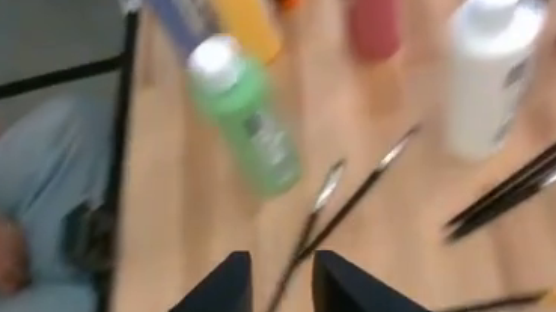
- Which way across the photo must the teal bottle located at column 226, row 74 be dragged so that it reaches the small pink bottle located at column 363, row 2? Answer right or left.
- Right.
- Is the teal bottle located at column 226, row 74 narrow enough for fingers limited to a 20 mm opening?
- No.
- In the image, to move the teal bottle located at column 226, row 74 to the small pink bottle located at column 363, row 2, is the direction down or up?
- Up.
